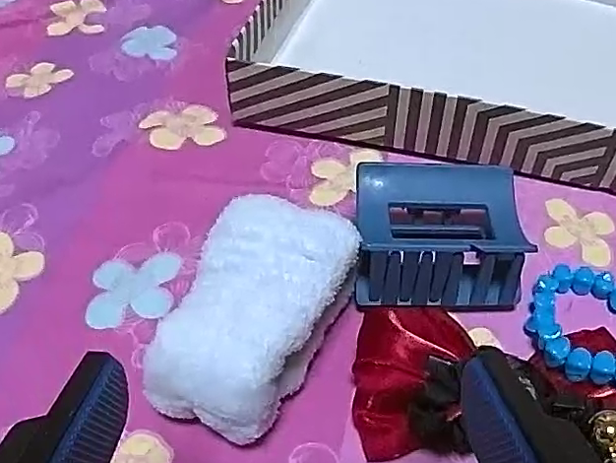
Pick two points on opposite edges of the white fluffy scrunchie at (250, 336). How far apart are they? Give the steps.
Physical size ≈ 8.0 cm
Edge pixels: (195, 419), (310, 208)
Apparent size = √((310 − 195)² + (419 − 208)²) = 240 px
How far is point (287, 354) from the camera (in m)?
0.175
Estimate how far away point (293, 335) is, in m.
0.176
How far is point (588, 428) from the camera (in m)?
0.154
